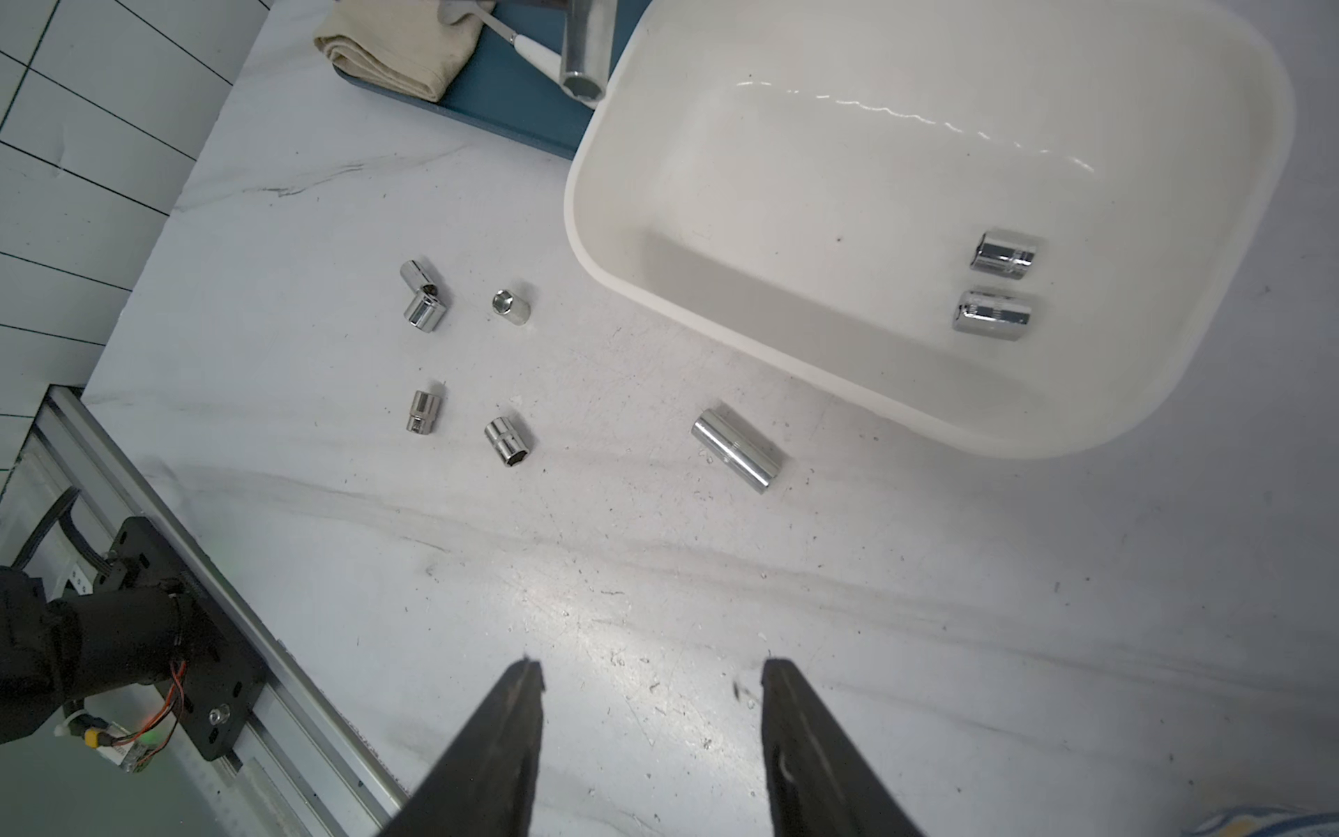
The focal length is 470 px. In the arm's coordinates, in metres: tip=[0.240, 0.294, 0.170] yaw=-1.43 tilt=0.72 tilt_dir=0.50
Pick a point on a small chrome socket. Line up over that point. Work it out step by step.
Small chrome socket: pixel (1006, 251)
Going straight down, the gripper lands at: (745, 587)
Offset right in the picture ~ 0.125 m
Offset up in the picture ~ 0.145 m
Picture right, in the arm's axes = (cos(yaw), sin(yaw)) = (cos(-1.43), sin(-1.43)) = (0.140, -0.990)
Picture up, in the arm's axes = (-sin(yaw), cos(yaw)) = (0.990, 0.140)
Move = offset right * picture right + offset up * picture up = 0.125 * (0.140, -0.990) + 0.145 * (0.990, 0.140) = (0.161, -0.103) m
New position = tip + move = (0.240, 0.294) + (0.161, -0.103) = (0.401, 0.191) m
Length of the move = sqrt(0.161**2 + (-0.103)**2) = 0.191 m
Lined up already (within 0.02 m)? 0.191 >= 0.02, so no
